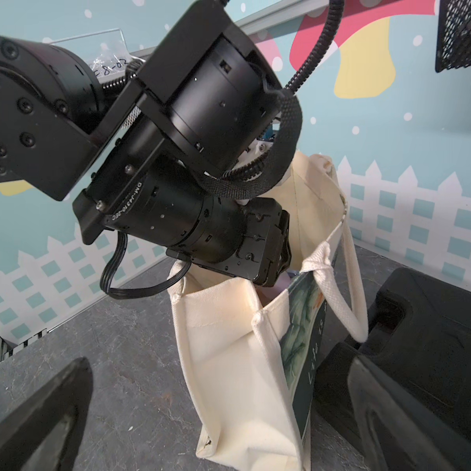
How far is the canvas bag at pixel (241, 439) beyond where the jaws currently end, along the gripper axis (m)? approx. 0.103m
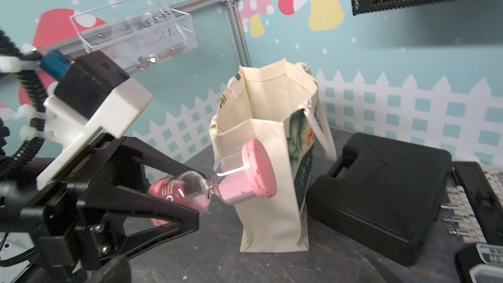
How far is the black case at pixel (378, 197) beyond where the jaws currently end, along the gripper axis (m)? approx. 0.264m
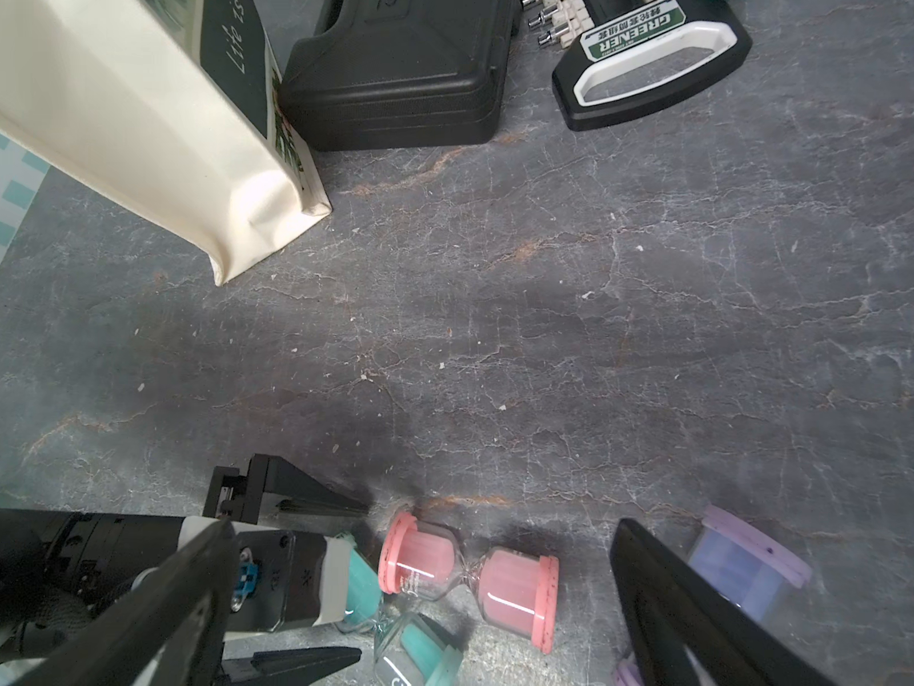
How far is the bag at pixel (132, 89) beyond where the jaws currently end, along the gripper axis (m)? approx. 0.218m
